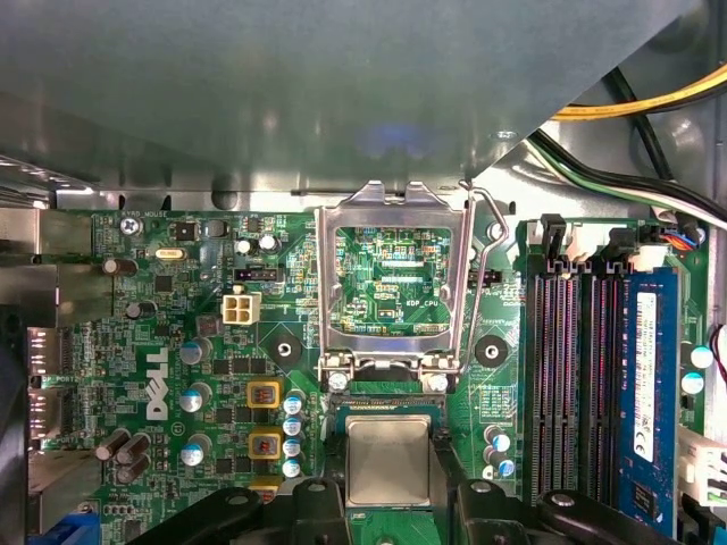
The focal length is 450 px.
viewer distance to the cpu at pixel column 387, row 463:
15.6 cm.
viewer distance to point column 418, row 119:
8.6 cm.
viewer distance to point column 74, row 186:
16.0 cm.
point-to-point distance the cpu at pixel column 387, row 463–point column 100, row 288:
11.7 cm.
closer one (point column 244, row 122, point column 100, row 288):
Point column 244, row 122.
